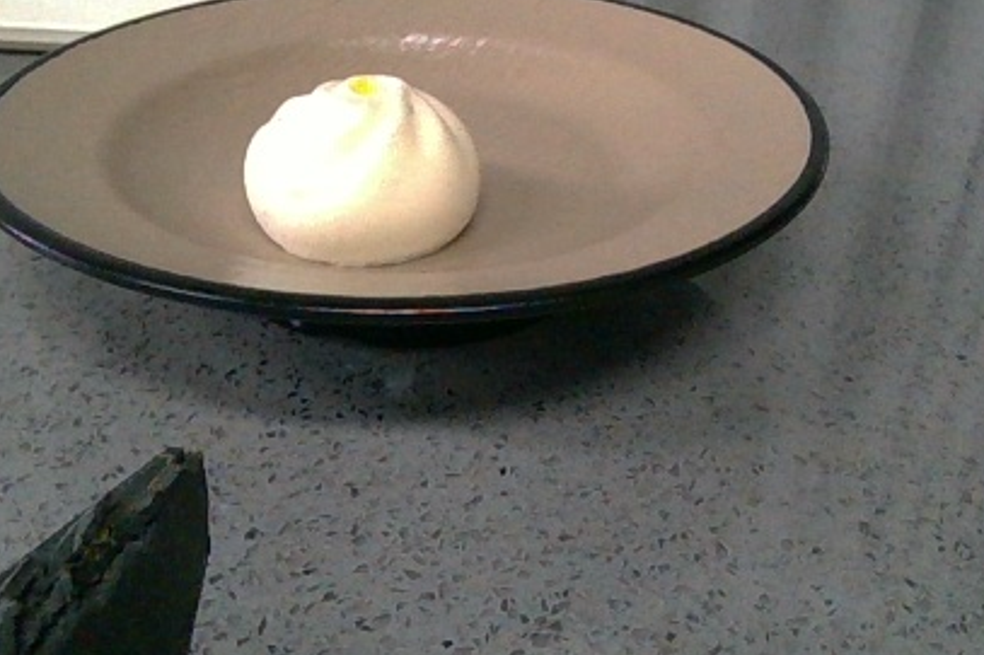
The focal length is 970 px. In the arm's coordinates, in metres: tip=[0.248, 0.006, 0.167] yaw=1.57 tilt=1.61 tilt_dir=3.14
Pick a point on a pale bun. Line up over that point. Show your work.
Pale bun: pixel (359, 167)
Going straight down, the gripper lands: below the image
Error right in the image ~ -0.040 m
Error up in the image ~ 0.124 m
Image right, in the arm's axes = (cos(yaw), sin(yaw)) = (cos(1.57), sin(1.57)) = (0.001, 1.000)
Image up, in the arm's axes = (-sin(yaw), cos(yaw)) = (-1.000, 0.001)
Move = error right * image right + error up * image up = -0.040 * (0.001, 1.000) + 0.124 * (-1.000, 0.001) = (-0.124, -0.040) m
Target = tip + move = (0.248, 0.006) + (-0.124, -0.040) = (0.124, -0.034) m
Distance to move = sqrt((-0.124)**2 + (-0.040)**2) = 0.130 m
Lined up before moving (within 0.02 m)? 0.130 >= 0.02, so no
